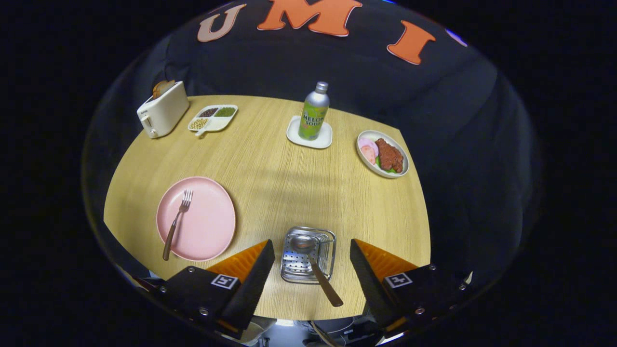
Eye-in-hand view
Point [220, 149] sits 36.7 cm from the camera.
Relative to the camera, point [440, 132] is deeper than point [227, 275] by 47.0 cm.
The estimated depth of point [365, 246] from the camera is 12.1 cm.
